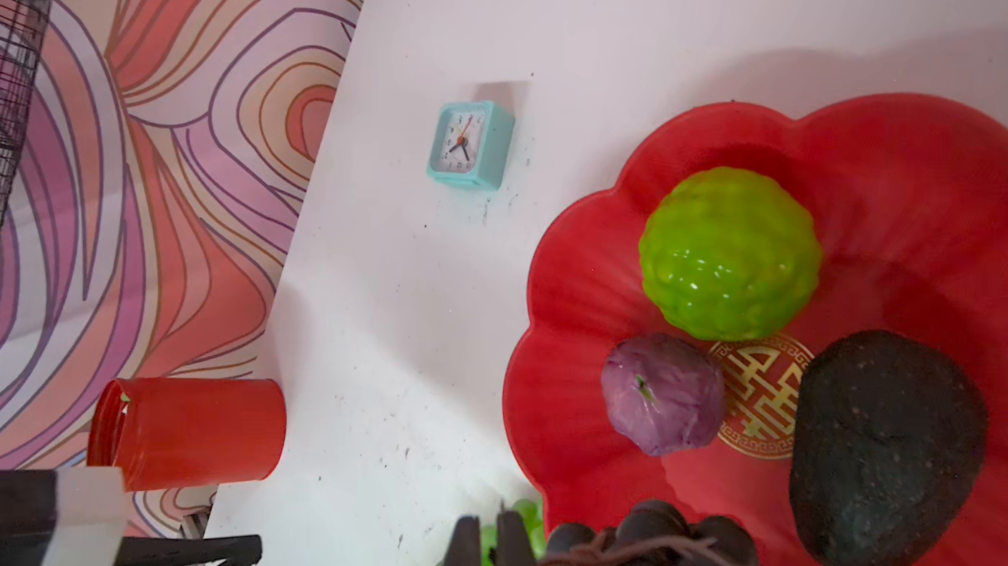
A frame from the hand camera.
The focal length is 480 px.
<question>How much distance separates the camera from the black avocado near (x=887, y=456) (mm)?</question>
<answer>about 172 mm</answer>
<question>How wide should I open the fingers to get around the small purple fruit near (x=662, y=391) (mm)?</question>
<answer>about 57 mm</answer>
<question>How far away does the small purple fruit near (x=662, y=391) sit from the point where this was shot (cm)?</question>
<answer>about 22.8 cm</answer>
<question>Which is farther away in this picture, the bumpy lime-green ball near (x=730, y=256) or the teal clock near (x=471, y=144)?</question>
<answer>the teal clock</answer>
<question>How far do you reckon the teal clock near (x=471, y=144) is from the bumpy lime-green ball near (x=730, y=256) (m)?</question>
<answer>about 0.238 m</answer>
